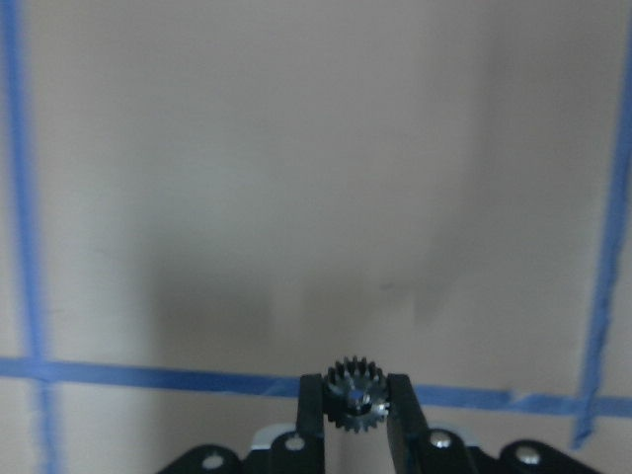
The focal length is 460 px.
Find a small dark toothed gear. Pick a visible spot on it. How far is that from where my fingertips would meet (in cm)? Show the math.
Where the fingertips would meet: pixel (354, 403), depth ≈ 16.0 cm
Small dark toothed gear: pixel (356, 390), depth ≈ 14.2 cm
Forward = object depth - fingertip depth = 14.2 - 16.0 = -1.8 cm
Right of the fingertips ≈ -0.1 cm
Down from the fingertips ≈ -1.0 cm
Total distance = √(forward² + right² + down²) = √((-1.8)² + (-0.1)² + (-1.0)²) = 2.1 cm
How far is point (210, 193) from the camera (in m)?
0.190
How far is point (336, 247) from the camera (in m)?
0.194
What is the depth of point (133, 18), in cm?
17.9
